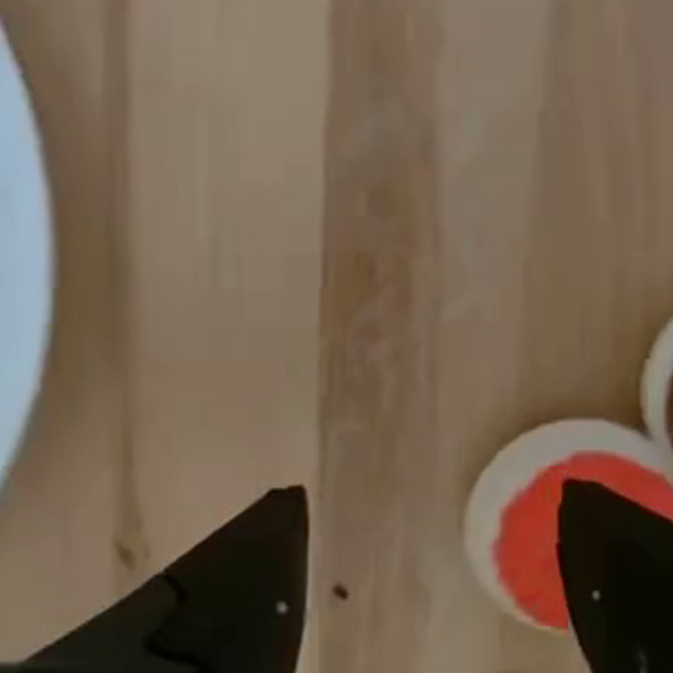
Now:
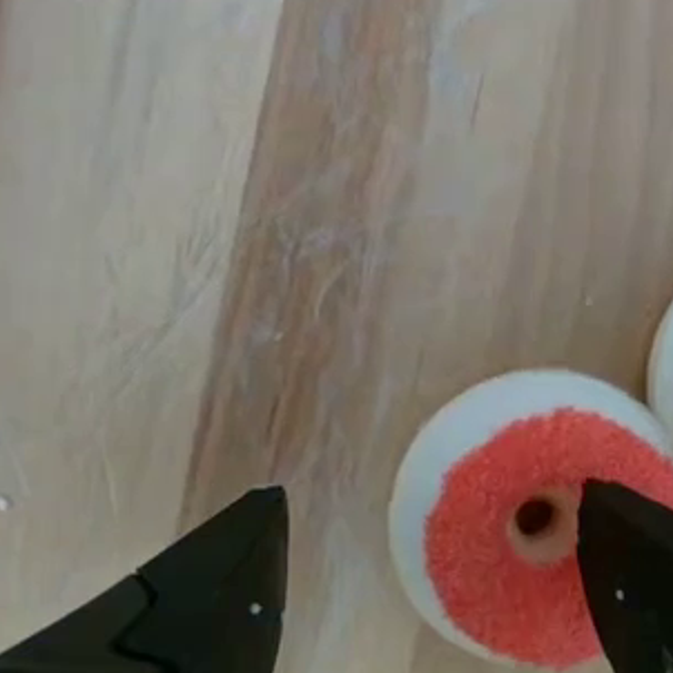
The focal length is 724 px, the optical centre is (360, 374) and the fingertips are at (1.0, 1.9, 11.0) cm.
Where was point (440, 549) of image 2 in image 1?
[506, 561]
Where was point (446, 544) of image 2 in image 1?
[510, 557]
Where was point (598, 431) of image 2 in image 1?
[604, 466]
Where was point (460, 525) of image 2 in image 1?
[518, 543]
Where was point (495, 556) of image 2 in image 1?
[547, 562]
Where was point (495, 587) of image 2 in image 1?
[550, 583]
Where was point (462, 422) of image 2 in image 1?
[508, 468]
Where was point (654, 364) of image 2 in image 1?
[644, 394]
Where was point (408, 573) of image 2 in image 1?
[485, 580]
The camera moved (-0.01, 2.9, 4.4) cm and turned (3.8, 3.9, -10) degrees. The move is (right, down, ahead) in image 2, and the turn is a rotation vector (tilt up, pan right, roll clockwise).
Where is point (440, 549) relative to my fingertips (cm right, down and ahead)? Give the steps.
Match in image 1: (506, 561)
Lens distortion: small
With the camera's turn undone = (506, 561) rotated by (-3.8, -3.9, 10) degrees = (419, 630)
Disparity in y = 630 − 549 = 81 px
Pixels from centre = 630 − 374 = 256 px
Depth = (focal length × move down − pixels from centre × move ahead) / disparity = (724 × 2.9 − 256 × 4.4) / 81 = (2099.6 − 1126.4) / 81 = 973.2 / 81 = 12.0 cm
Right of the camera = (x − centre x) × depth / focal length = (440 − 360) × 12.0 / 724 = 1.3 cm
Down from the camera = (y − centre y) × depth / focal length = (549 − 374) × 12.0 / 724 = 2.9 cm
Offset = (right, down, depth) − fingertips = (1.3, 2.9, 12.0) − (1.0, 1.9, 11.0) = (0.3, 1.0, 1.0) cm
Between the fingers? maybe
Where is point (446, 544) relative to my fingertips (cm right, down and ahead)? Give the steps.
Match in image 1: (510, 557)
Lens distortion: small
With the camera's turn undone = (510, 557) rotated by (-3.8, -3.9, 10) degrees = (424, 626)
Disparity in y = 626 − 544 = 82 px
Pixels from centre = 626 − 374 = 252 px
Depth = (focal length × move down − pixels from centre × move ahead) / disparity = (724 × 2.9 − 252 × 4.4) / 82 = (2099.6 − 1108.8) / 82 = 990.8 / 82 = 12.1 cm
Right of the camera = (x − centre x) × depth / focal length = (446 − 360) × 12.1 / 724 = 1.4 cm
Down from the camera = (y − centre y) × depth / focal length = (544 − 374) × 12.1 / 724 = 2.8 cm
Offset = (right, down, depth) − fingertips = (1.4, 2.8, 12.1) − (1.0, 1.9, 11.0) = (0.4, 0.9, 1.1) cm
Between the fingers? maybe
